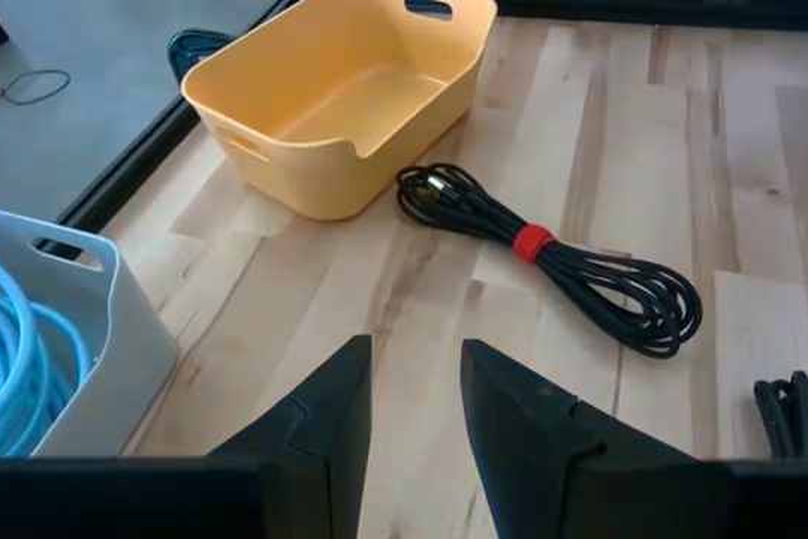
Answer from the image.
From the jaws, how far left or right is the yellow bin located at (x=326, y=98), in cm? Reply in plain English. For the fingers to line up with the yellow bin located at (x=326, y=98), the hand should shift 5.1 cm left.
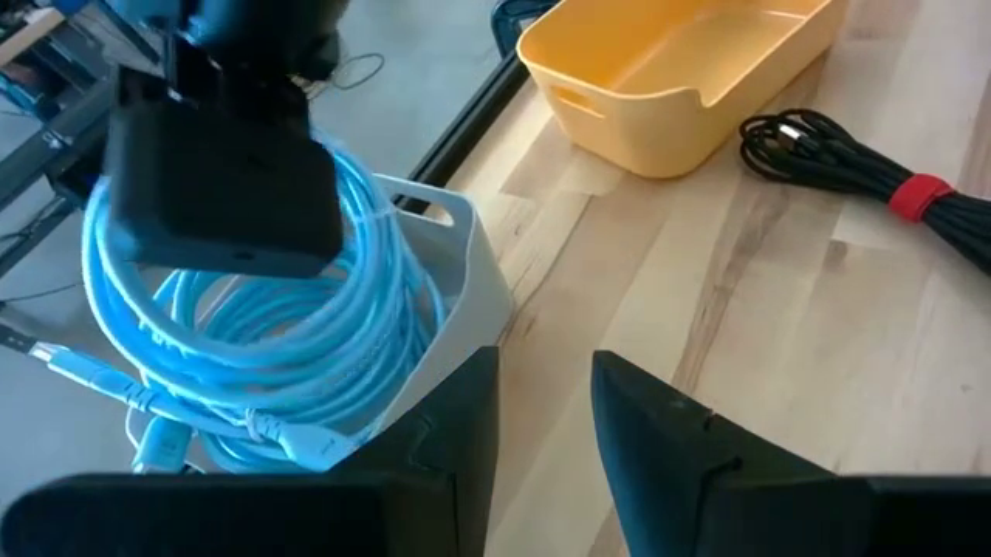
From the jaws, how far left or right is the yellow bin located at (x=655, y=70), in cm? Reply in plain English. For the fingers to line up with the yellow bin located at (x=655, y=70), the hand should shift 11.1 cm right.
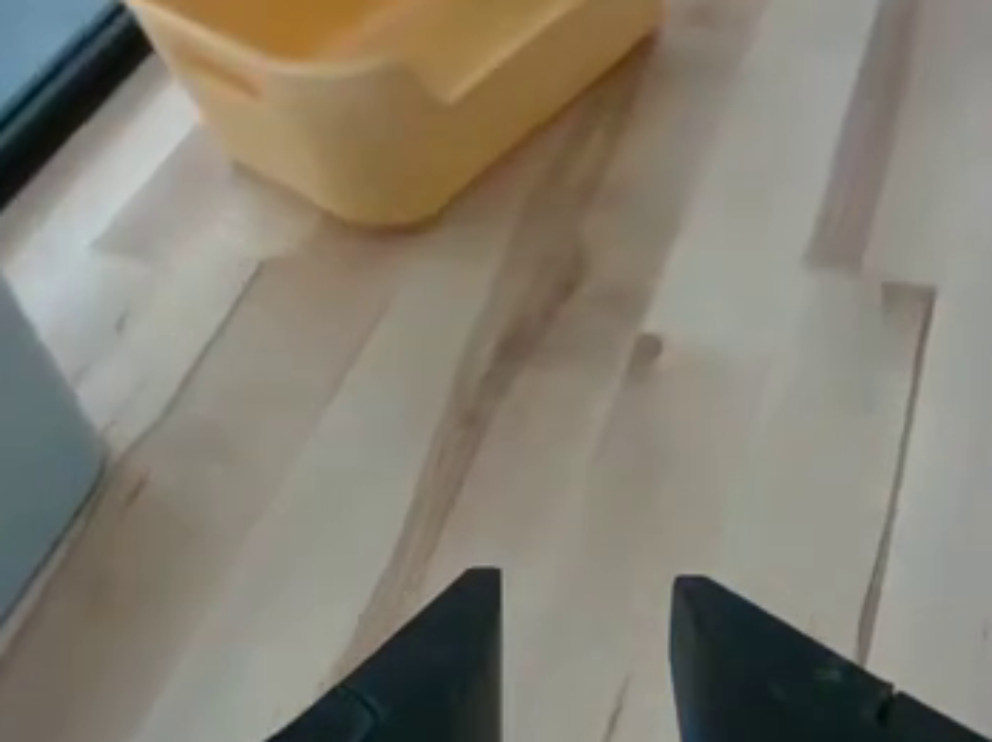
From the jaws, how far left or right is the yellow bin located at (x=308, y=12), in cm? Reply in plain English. For the fingers to line up with the yellow bin located at (x=308, y=12), the hand should shift 9.5 cm left.
